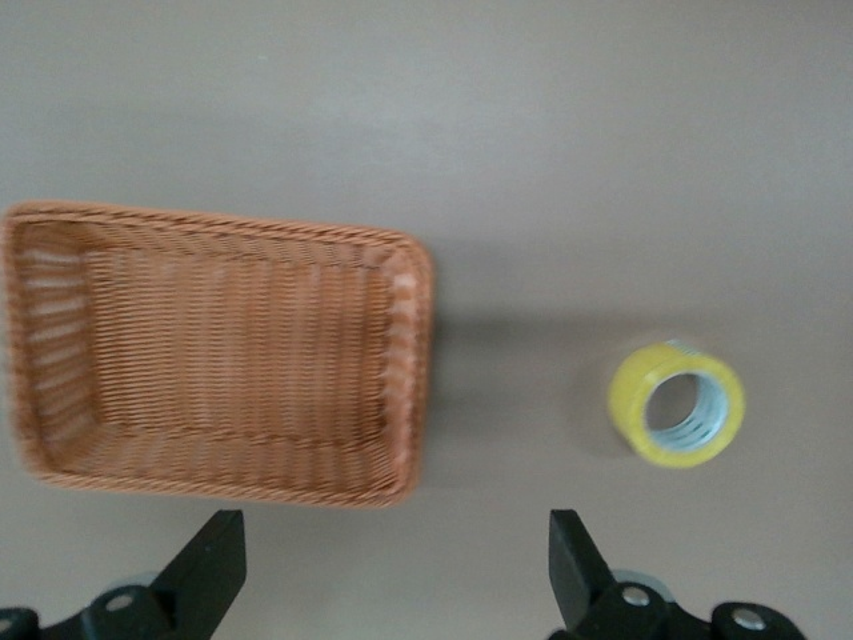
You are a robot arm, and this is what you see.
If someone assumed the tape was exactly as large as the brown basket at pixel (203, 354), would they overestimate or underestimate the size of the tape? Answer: overestimate
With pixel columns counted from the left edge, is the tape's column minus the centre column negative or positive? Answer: positive
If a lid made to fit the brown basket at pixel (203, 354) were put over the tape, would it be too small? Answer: no
